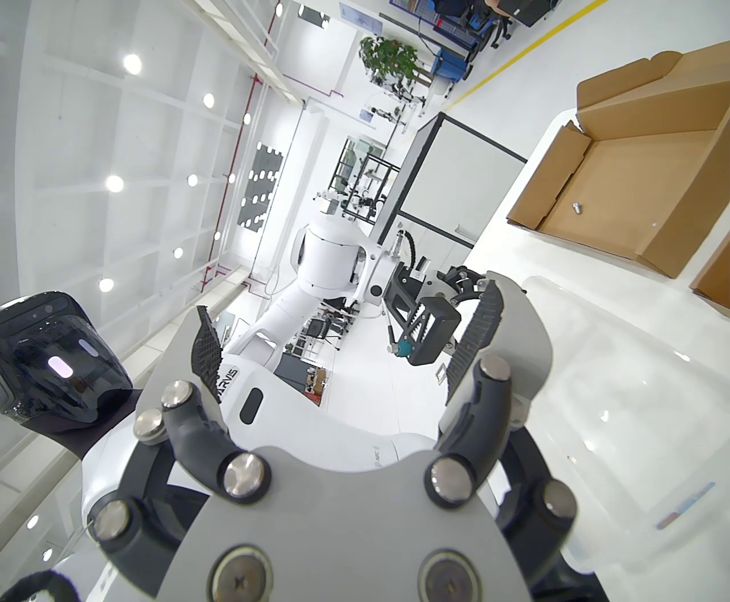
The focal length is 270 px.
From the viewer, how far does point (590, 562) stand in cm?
26.6

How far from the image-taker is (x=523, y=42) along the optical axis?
106.85 inches

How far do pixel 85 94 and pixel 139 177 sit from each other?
114.4 centimetres

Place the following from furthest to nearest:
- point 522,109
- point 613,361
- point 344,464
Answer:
1. point 522,109
2. point 344,464
3. point 613,361

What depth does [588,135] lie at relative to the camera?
1.635 ft

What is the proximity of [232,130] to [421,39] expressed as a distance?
371.7 cm

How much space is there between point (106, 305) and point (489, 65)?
6373 mm

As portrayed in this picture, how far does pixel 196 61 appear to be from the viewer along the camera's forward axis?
139.35 inches

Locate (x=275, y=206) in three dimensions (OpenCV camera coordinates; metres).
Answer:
(-1.675, -1.903, 5.851)

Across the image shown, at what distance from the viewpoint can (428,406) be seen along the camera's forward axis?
7.946ft

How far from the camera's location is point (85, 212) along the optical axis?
9.858ft

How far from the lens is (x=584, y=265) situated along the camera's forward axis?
1.409 ft

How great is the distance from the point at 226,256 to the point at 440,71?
18.443 ft

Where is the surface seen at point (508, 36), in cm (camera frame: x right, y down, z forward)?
(204.0, -340.0, 326.0)

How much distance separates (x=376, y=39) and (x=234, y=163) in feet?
11.425

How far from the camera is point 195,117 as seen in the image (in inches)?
156.06

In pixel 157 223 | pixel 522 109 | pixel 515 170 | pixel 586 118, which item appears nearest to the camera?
pixel 586 118

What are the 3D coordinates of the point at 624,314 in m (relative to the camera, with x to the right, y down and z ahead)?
(0.364, 0.024, 0.343)

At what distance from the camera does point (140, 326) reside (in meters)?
4.585

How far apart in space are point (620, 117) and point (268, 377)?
747 millimetres

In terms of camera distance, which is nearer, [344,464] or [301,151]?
[344,464]

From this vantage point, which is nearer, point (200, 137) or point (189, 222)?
point (200, 137)

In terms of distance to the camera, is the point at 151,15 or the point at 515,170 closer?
the point at 515,170
